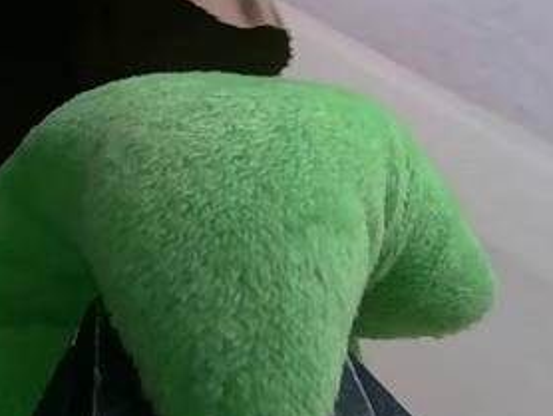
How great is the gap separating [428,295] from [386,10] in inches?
9.00

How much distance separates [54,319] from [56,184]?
2.0cm

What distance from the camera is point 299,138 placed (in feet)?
0.261

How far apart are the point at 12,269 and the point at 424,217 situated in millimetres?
53

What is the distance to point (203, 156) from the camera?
0.076 metres

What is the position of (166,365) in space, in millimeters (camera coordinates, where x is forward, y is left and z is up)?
(65, 9, -13)

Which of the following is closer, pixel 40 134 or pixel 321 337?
pixel 321 337

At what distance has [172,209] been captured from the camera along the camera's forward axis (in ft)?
0.236

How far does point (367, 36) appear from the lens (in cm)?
30.3

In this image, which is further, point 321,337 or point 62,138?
point 62,138

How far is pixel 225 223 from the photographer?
0.070 metres

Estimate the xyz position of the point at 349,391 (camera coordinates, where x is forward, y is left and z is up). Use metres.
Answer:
(0.070, -0.006, -0.016)

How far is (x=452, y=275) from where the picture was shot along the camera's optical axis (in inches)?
4.12

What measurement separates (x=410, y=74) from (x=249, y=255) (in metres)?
0.239

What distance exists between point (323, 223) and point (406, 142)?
0.026 meters

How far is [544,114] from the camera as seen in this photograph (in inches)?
11.89

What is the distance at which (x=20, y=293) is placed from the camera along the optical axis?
10.1 cm

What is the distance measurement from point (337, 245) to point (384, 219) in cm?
1.6

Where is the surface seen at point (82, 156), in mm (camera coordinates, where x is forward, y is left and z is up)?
(87, 22, 6)

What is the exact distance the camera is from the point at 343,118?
0.086 m
